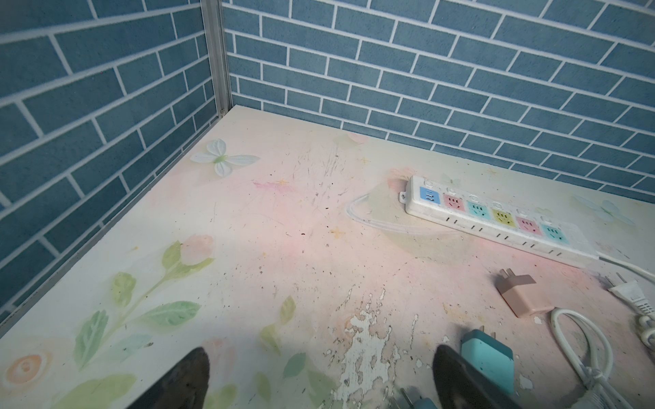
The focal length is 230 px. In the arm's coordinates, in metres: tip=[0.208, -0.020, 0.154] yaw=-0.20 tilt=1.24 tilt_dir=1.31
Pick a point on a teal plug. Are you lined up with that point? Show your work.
Teal plug: pixel (488, 354)
Spot straight below the gripper: (288, 405)
Offset right in the picture ≈ 0.196 m
Offset up in the picture ≈ 0.040 m
Picture right, in the arm's axes = (cos(yaw), sin(yaw)) = (cos(-0.20), sin(-0.20)) = (0.980, -0.199)
Picture up, in the arm's axes = (-sin(yaw), cos(yaw)) = (0.199, 0.980)
Move = offset right × picture right + offset up × picture up = 0.196 × (0.980, -0.199) + 0.040 × (0.199, 0.980) = (0.200, 0.000) m
Goal = tip + move = (0.208, -0.020) + (0.200, 0.000) = (0.408, -0.020) m
Distance to move = √(0.200² + 0.000²) = 0.200 m
Lined up (within 0.02 m)? 0.200 ≥ 0.02, so no
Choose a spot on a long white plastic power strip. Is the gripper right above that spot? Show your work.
Long white plastic power strip: pixel (490, 219)
Spot straight below the gripper: (288, 405)
Offset right in the picture ≈ 0.302 m
Offset up in the picture ≈ 0.230 m
Picture right, in the arm's axes = (cos(yaw), sin(yaw)) = (cos(-0.20), sin(-0.20)) = (0.980, -0.199)
Picture up, in the arm's axes = (-sin(yaw), cos(yaw)) = (0.199, 0.980)
Move = offset right × picture right + offset up × picture up = 0.302 × (0.980, -0.199) + 0.230 × (0.199, 0.980) = (0.342, 0.165) m
Goal = tip + move = (0.208, -0.020) + (0.342, 0.165) = (0.550, 0.145) m
Distance to move = √(0.342² + 0.165²) = 0.380 m
Lined up (within 0.02 m)? 0.380 ≥ 0.02, so no
